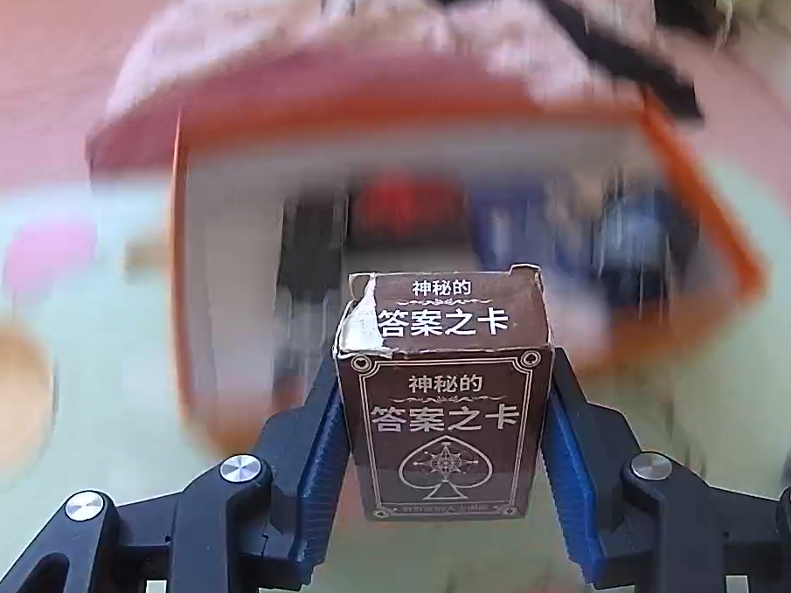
Q: Quick check: width of the brown card box in inches? Leave out the unit.
A: 1.5
Q: What's the camera's distance to the brown card box in inches? Leave out the unit.
A: 3.8
